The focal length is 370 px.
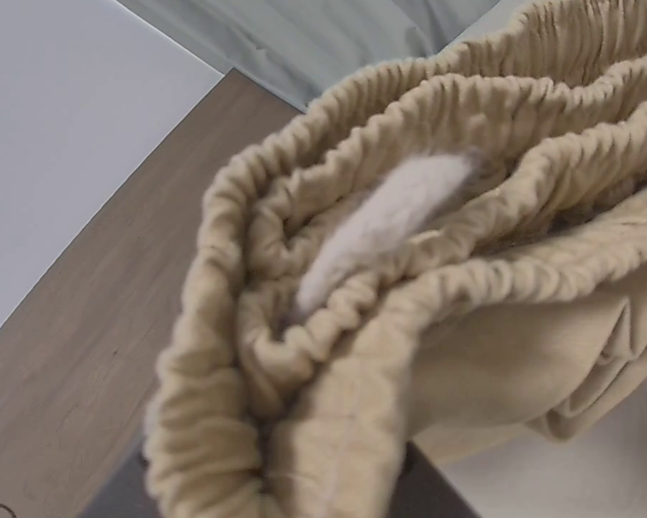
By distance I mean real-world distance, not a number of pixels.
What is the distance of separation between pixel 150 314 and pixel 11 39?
104.4 cm

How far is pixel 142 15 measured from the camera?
3.494 ft

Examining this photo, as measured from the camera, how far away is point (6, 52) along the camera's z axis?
82.5 centimetres

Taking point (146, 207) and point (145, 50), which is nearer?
point (146, 207)

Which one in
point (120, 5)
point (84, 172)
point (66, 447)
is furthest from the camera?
point (120, 5)

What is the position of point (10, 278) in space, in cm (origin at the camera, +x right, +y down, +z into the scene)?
(-77.0, 10.0, 76.3)

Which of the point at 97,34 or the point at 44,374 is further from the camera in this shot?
the point at 97,34

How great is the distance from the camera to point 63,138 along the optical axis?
89.6 cm

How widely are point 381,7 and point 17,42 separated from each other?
121.6cm

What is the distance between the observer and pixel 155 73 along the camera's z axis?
1092mm

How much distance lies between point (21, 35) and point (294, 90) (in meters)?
1.017

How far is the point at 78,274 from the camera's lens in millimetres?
829

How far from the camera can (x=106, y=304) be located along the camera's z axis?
0.849 m

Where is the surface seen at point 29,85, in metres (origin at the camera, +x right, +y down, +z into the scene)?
(-0.928, -0.489, 0.858)

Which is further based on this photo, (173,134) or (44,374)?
(173,134)

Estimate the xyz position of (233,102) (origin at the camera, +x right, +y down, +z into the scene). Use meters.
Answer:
(-0.304, -0.521, 1.161)

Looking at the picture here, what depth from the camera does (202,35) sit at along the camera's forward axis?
42.89 inches

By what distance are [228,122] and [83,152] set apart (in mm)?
471

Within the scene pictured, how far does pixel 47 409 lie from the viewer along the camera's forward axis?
72.6 cm

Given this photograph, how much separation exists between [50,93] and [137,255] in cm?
61.0

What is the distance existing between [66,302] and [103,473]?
0.407 metres

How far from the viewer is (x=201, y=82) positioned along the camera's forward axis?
117.4 cm

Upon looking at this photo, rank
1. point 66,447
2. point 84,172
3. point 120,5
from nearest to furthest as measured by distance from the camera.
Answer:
point 66,447 → point 84,172 → point 120,5
